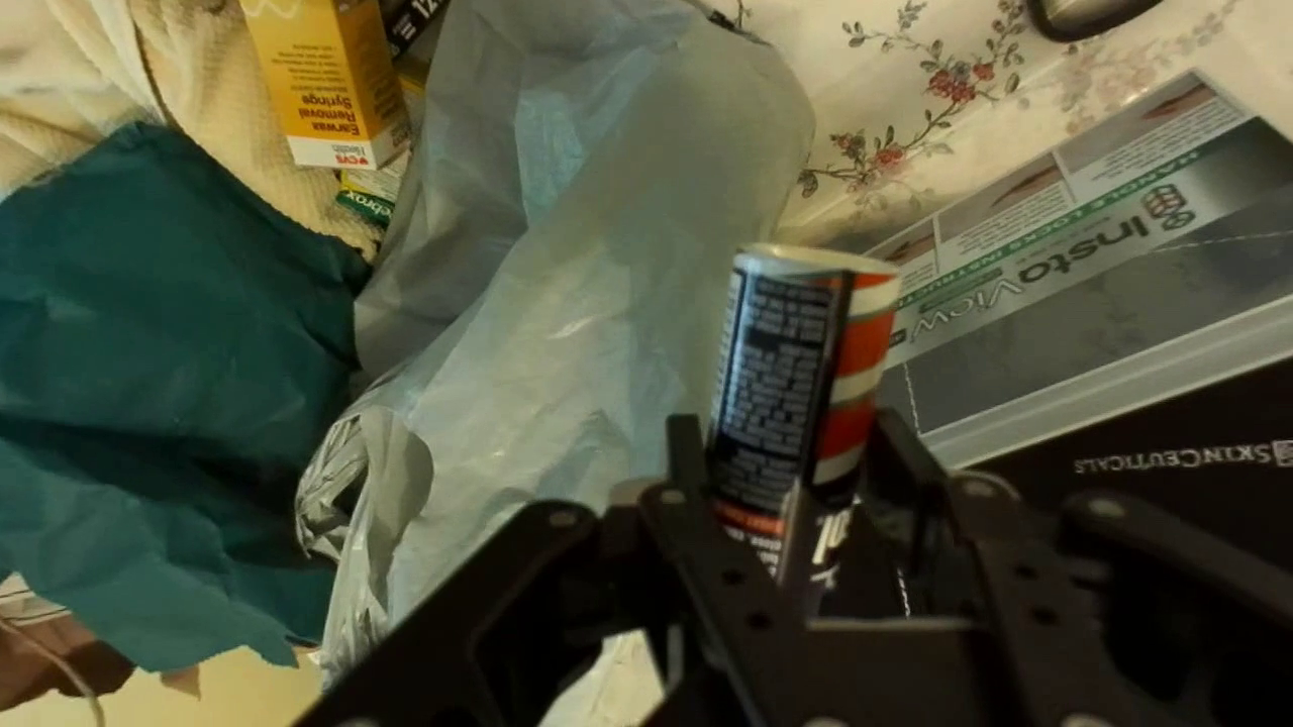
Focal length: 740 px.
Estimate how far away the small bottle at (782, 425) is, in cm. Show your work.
Physical size ≈ 3.1 cm
Endpoints: (711, 412), (864, 441)
Apparent size = √((864 - 711)² + (441 - 412)²) = 156 px
Distance = focal length · physical size / apparent size = 740 · 3.1 / 156 = 14.7 cm
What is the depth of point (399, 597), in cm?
27.9
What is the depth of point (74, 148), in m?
0.447
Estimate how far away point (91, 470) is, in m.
0.348
